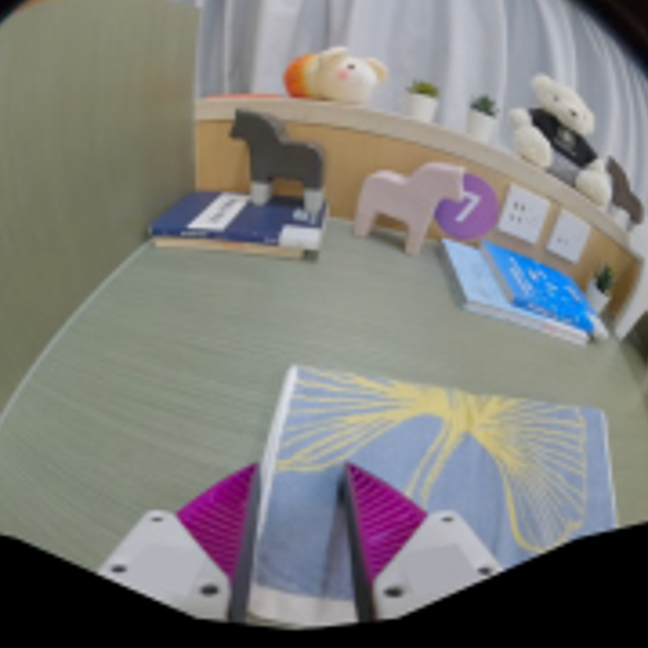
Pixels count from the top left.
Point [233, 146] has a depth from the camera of 17.6 inches.
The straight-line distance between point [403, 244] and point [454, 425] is 12.8 inches.
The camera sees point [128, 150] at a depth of 11.4 inches.
